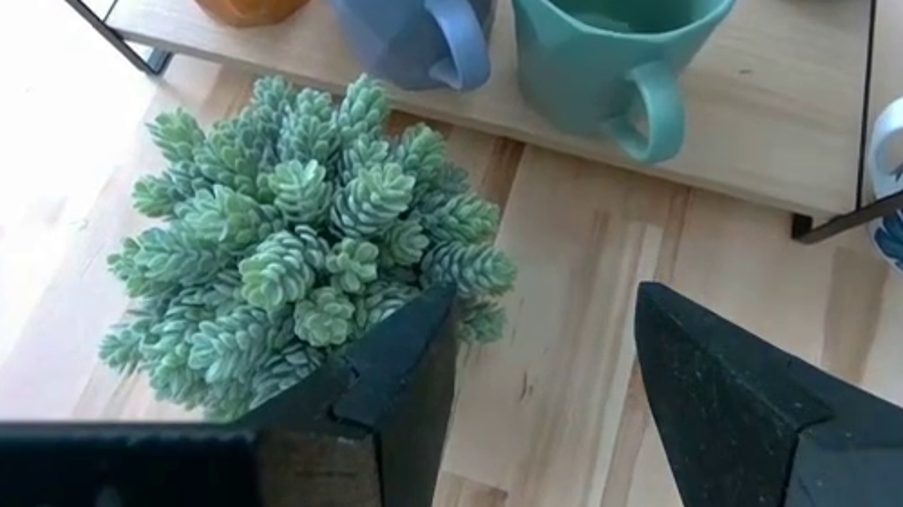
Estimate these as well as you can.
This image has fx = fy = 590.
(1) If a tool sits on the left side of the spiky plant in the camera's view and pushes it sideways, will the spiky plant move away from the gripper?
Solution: no
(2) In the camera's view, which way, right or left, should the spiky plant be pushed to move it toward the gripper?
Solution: right
